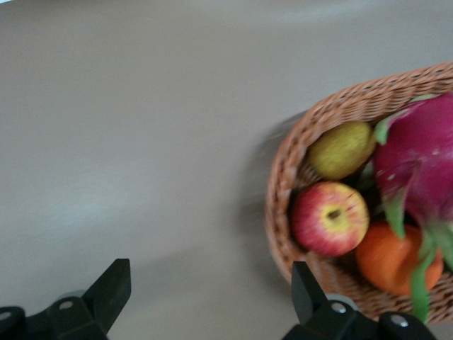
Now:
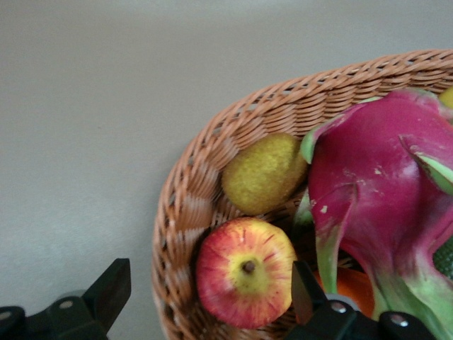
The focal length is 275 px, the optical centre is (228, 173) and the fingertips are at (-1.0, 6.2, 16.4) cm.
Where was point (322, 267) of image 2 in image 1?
[390, 214]
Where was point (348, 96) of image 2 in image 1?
[409, 93]
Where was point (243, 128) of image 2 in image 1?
[331, 117]
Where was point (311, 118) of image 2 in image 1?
[376, 109]
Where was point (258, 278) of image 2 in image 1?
[341, 222]
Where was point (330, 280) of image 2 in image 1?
[396, 223]
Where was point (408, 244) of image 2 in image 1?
[452, 201]
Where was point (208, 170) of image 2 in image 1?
[302, 147]
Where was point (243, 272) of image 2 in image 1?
[330, 217]
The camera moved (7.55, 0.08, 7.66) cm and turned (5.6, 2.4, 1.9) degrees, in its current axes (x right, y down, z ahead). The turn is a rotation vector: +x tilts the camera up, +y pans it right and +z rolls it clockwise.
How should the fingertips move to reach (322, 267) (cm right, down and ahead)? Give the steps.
Match in image 1: (390, 214)
Lens distortion: small
Without the rotation = (390, 214) rotated by (-5.6, -2.4, -1.9) degrees = (379, 235)
Shift in x = 379 − 322 = 57 px
Pixels from centre = 379 − 228 = 151 px
Depth = (focal length × move right − pixels from centre × move ahead) / shift = (275 × 7.55 − 151 × 7.66) / 57 = (2076.25 − 1156.66) / 57 = 919.59 / 57 = 16.1 cm
Right of the camera = (x − centre x) × depth / focal length = (322 − 228) × 16.1 / 275 = 5.5 cm
Down from the camera = (y − centre y) × depth / focal length = (267 − 173) × 16.1 / 275 = 5.5 cm
From the fingertips = (right, down, depth) − fingertips = (5.5, 5.5, 16.1) − (-1.0, 6.2, 16.4) = (6.5, -0.7, -0.3) cm
Would the fingertips close on that exact spot? no
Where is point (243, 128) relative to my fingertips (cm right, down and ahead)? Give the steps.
Match in image 1: (331, 117)
Lens distortion: small
Without the rotation = (331, 117) rotated by (-5.6, -2.4, -1.9) degrees = (315, 142)
Shift in x = 315 − 243 = 72 px
Pixels from centre = 315 − 228 = 87 px
Depth = (focal length × move right − pixels from centre × move ahead) / shift = (275 × 7.55 − 87 × 7.66) / 72 = (2076.25 − 666.42) / 72 = 1409.83 / 72 = 19.6 cm
Right of the camera = (x − centre x) × depth / focal length = (243 − 228) × 19.6 / 275 = 1.1 cm
Down from the camera = (y − centre y) × depth / focal length = (128 − 173) × 19.6 / 275 = -3.2 cm
From the fingertips = (right, down, depth) − fingertips = (1.1, -3.2, 19.6) − (-1.0, 6.2, 16.4) = (2.1, -9.4, 3.2) cm
Would the fingertips close on that exact spot? no
